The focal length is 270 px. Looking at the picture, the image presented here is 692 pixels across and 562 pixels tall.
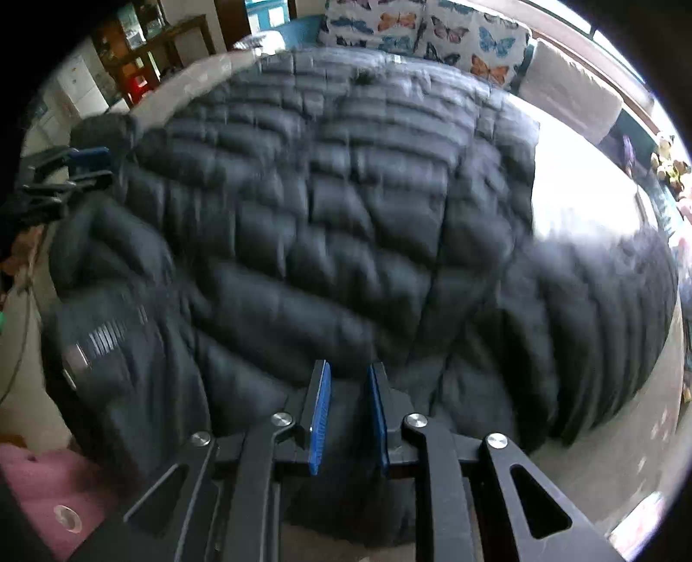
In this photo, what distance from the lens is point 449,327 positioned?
0.461 ft

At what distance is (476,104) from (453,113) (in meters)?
0.06

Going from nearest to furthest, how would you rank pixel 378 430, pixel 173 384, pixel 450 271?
pixel 378 430
pixel 173 384
pixel 450 271

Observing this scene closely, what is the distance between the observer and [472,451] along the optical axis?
0.211 feet

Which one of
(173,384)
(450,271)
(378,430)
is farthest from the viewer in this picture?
(450,271)

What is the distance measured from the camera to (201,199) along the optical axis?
0.546ft

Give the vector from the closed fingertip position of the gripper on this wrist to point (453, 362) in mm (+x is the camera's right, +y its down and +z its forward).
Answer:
(56, 0, 4)

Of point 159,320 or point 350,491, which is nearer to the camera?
point 350,491

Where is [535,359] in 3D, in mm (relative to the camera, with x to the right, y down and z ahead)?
(101, 35, 114)

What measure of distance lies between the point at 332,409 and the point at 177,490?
3.15 inches

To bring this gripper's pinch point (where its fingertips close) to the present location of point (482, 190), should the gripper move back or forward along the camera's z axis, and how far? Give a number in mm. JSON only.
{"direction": "forward", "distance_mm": 49}

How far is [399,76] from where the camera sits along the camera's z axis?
10.71 inches

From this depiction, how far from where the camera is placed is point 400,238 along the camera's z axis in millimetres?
161

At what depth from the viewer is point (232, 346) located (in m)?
0.13

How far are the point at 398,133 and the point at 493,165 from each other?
0.09m

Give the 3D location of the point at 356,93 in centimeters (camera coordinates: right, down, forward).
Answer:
(1.1, -24.2, 25.4)

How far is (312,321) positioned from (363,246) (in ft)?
0.18

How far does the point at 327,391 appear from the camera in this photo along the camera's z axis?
0.348 feet

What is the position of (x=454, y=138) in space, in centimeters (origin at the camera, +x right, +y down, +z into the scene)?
(10.4, -15.2, 21.2)

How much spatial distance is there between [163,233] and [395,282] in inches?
6.40

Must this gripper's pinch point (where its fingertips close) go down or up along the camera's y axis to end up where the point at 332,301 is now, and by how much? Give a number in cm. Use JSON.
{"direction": "up", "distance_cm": 3.3}

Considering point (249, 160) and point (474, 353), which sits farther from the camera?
point (249, 160)

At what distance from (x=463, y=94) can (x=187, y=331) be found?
1.303 feet

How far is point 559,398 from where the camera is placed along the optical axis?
4.00 inches

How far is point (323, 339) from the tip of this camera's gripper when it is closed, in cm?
2.0

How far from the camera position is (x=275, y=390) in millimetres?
119

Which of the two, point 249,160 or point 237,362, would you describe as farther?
point 249,160
